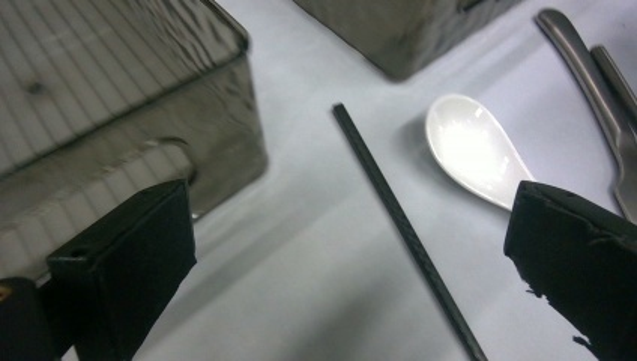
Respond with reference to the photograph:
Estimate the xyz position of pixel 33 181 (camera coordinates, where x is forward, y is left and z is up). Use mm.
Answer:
(83, 73, 0)

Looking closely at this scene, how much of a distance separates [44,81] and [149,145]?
0.149 meters

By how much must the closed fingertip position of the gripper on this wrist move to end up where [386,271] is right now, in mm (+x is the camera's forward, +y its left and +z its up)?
(33, -21, -33)

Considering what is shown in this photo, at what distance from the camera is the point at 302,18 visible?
221mm

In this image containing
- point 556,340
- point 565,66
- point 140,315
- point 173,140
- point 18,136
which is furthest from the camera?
point 565,66

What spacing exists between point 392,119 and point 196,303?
0.136 metres

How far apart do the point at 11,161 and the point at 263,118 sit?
130 millimetres

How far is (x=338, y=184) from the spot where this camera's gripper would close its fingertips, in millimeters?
52

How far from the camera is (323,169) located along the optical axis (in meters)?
0.169

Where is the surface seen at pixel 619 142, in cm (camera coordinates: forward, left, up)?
(17.5, -16.3, 2.1)

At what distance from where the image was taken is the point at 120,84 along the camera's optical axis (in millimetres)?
190

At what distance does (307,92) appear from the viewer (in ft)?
0.631

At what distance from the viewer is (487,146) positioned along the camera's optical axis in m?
0.161

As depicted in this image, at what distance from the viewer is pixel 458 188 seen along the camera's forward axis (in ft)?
0.542

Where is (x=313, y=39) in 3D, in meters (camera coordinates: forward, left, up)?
(0.212, 0.004, 0.092)

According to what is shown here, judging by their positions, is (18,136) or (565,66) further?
(565,66)

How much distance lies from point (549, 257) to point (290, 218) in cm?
10.6

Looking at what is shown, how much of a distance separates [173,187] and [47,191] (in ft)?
0.127

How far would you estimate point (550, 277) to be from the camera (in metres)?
0.075

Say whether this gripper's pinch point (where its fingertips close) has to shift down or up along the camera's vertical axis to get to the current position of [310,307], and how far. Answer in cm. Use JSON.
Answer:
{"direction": "down", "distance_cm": 4.6}

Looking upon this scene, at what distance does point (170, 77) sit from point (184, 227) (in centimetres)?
14.5

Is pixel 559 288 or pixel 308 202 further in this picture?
pixel 308 202

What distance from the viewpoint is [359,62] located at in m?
0.204

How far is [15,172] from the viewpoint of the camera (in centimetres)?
7.9

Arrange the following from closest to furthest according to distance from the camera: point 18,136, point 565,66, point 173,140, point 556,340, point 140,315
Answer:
point 140,315 < point 173,140 < point 556,340 < point 18,136 < point 565,66

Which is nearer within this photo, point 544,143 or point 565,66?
point 544,143

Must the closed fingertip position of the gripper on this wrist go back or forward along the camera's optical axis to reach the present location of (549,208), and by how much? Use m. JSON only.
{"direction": "back", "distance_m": 0.040}
